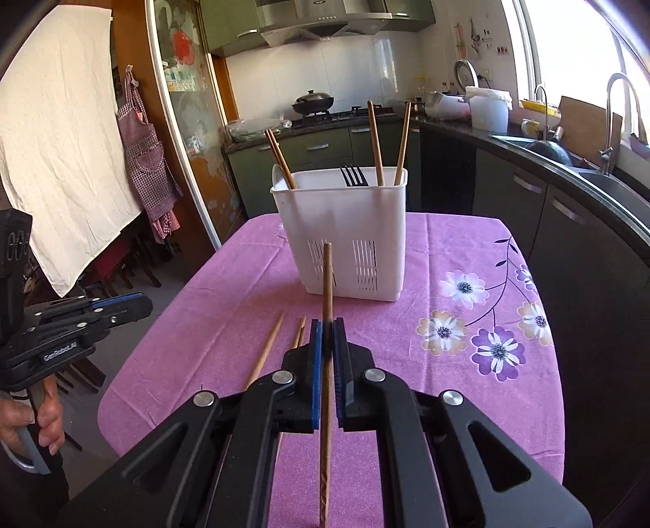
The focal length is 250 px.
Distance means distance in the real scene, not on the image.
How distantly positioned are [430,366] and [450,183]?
113.9 cm

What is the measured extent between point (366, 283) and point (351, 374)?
0.225 metres

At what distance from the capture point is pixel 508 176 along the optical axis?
0.622 metres

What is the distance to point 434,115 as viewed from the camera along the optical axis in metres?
1.151

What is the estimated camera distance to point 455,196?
3.516 feet

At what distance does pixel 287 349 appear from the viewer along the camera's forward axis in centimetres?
28.4

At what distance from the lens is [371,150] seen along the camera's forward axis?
1.603 metres

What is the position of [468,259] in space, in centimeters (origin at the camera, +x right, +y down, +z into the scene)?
(22.7, -1.3, 34.3)

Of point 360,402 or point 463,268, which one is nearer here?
point 360,402

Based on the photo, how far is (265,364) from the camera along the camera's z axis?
0.272 m

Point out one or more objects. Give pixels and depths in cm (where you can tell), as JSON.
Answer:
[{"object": "brown chopstick", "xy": [327, 276]}, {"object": "white utensil holder", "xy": [345, 228], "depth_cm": 25.8}]

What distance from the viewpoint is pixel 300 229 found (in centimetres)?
27.8

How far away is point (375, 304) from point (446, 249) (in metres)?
0.163

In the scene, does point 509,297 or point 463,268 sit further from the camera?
point 463,268

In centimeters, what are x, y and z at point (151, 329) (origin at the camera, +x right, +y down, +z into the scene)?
(-29.2, 10.5, 34.5)

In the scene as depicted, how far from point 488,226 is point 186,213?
1.403 m

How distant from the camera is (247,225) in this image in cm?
57.7

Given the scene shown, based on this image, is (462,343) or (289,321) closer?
(462,343)
